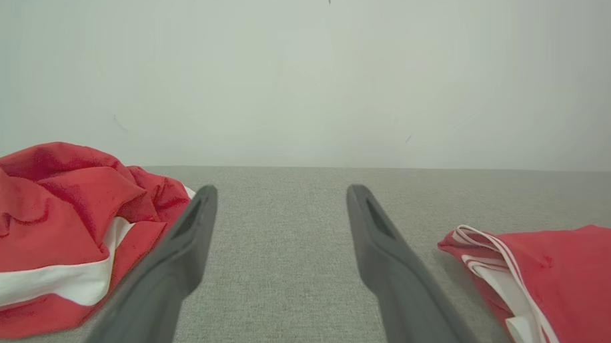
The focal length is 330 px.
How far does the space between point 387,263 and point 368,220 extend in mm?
16

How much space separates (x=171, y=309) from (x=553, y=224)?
433 mm

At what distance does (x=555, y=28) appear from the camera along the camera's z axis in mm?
623

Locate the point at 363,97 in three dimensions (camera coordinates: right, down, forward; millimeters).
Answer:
(110, -143, 637)

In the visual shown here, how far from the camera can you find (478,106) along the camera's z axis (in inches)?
26.20

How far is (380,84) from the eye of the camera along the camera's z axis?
0.632 meters

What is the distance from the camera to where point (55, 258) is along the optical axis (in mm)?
203

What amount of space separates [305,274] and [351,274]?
0.040m

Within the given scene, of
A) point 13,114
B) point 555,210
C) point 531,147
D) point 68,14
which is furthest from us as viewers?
point 531,147

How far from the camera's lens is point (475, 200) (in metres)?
0.416

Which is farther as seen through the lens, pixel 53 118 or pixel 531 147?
pixel 531 147

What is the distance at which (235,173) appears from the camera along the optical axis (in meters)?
0.467

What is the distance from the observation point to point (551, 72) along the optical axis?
25.70 inches

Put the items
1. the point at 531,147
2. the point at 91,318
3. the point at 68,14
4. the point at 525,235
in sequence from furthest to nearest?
the point at 531,147, the point at 68,14, the point at 525,235, the point at 91,318

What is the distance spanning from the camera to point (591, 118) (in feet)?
2.285

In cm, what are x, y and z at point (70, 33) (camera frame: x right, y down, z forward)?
(-42.2, -25.0, 54.2)

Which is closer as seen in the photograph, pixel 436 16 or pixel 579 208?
pixel 579 208

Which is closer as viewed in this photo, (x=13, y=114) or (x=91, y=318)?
(x=91, y=318)

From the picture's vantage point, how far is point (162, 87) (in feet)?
1.947

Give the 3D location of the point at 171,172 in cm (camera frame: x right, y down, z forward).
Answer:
(-20.7, 0.1, 48.1)

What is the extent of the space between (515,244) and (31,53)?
0.782 metres

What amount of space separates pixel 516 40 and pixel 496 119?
0.149 m

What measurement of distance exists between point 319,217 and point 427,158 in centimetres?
42.7
